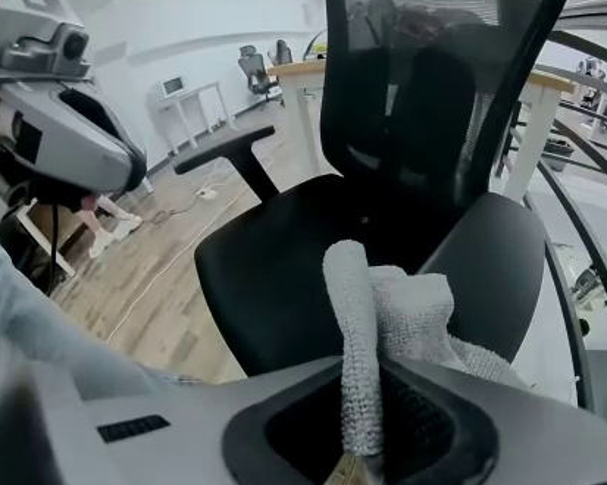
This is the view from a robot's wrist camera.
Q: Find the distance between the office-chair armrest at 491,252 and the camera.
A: around 0.128 meters
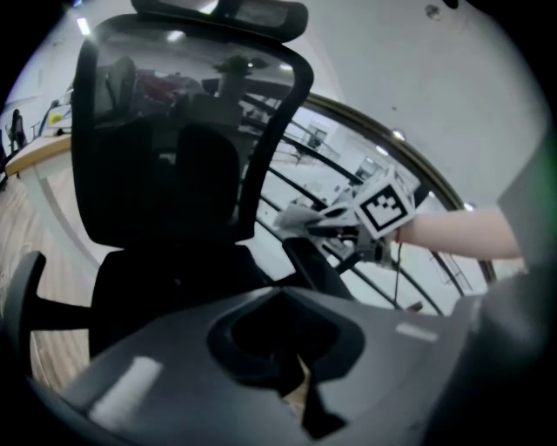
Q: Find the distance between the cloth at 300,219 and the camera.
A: around 0.275 meters
